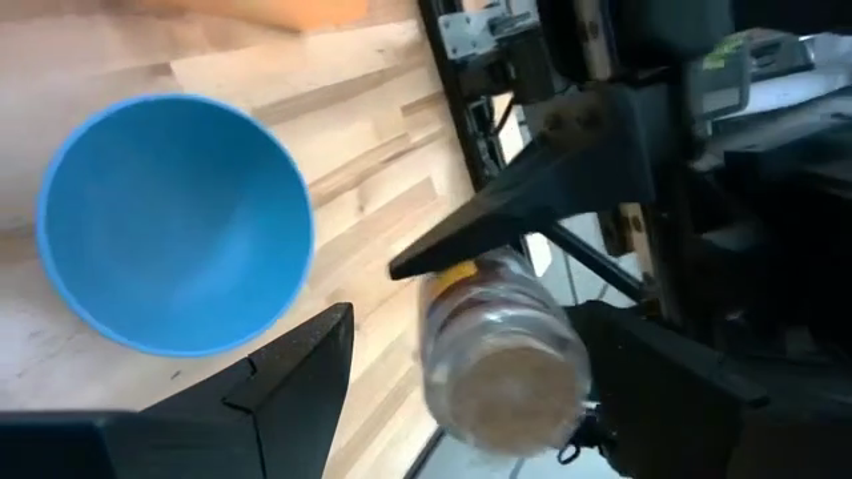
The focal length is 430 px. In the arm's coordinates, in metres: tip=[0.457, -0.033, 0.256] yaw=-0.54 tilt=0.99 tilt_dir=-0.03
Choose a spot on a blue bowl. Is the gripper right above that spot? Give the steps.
Blue bowl: pixel (175, 222)
Where the gripper would land: (469, 318)
Gap right in the image ≈ 0.031 m, after correcting for the viewing angle (in raw pixels, the point is left of the landing spot)
Gap up in the image ≈ 0.048 m
Image right, in the arm's axes = (cos(yaw), sin(yaw)) = (cos(-0.54), sin(-0.54)) = (0.858, -0.514)
Image up, in the arm's axes = (-sin(yaw), cos(yaw)) = (0.514, 0.858)
Move = gap right × image right + gap up × image up = 0.031 × (0.858, -0.514) + 0.048 × (0.514, 0.858) = (0.051, 0.025) m
New position = tip + move = (0.457, -0.033) + (0.051, 0.025) = (0.508, -0.008) m
Length of the move = √(0.051² + 0.025²) = 0.057 m
Lined up (within 0.02 m)? 0.057 ≥ 0.02, so no
